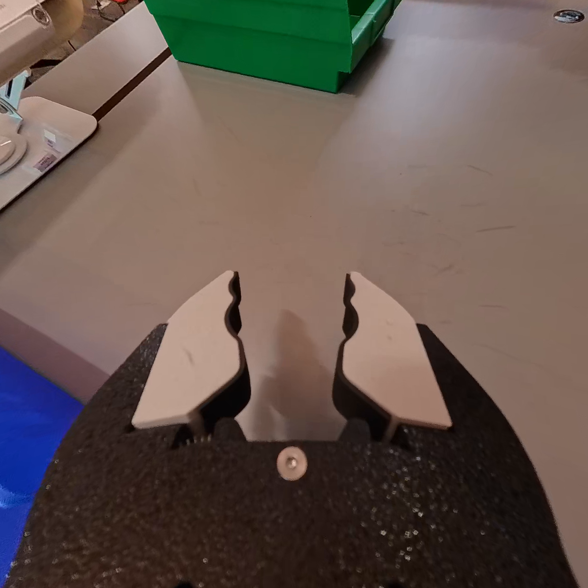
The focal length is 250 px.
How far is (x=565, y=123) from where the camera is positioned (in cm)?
25.8

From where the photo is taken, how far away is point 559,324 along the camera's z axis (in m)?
0.181

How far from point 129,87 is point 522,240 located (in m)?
0.524

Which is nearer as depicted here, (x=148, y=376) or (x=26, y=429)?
(x=148, y=376)

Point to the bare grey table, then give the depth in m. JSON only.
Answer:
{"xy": [286, 197], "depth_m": 0.252}

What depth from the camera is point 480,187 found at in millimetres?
235

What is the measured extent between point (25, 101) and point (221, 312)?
20.92 inches

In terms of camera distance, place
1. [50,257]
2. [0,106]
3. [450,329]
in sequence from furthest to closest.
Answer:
[0,106] → [50,257] → [450,329]

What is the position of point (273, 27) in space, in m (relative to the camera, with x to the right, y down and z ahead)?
(-0.022, -0.298, 0.275)

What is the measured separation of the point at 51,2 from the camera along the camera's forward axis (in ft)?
0.775

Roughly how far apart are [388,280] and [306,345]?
8.8cm

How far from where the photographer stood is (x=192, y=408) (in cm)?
6.2

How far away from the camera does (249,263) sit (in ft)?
0.736

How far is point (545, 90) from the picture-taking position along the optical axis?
0.919 feet

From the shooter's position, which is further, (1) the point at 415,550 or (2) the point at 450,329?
(2) the point at 450,329

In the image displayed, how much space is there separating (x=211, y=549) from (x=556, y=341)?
0.243 m

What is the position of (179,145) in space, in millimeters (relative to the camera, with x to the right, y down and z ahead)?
(-139, -179, 298)

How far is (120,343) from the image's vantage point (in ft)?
0.670

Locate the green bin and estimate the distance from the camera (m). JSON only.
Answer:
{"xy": [264, 38], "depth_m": 0.291}
